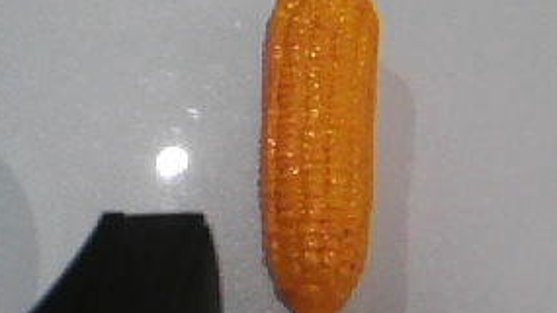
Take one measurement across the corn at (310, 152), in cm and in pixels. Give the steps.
Real size ≈ 4.0 cm
Opposite edges: (262, 151), (372, 155)
Apparent size = sqrt((372 - 262)^2 + (155 - 151)^2) = 110 px
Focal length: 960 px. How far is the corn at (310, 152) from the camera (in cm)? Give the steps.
Depth = focal length * real size / apparent size = 960 * 4.0 / 110 = 34.9 cm
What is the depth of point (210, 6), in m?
0.435
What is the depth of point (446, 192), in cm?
37.5
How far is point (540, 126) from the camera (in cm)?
39.0
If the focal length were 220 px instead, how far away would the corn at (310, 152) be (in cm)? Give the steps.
Depth = focal length * real size / apparent size = 220 * 4.0 / 110 = 8.0 cm
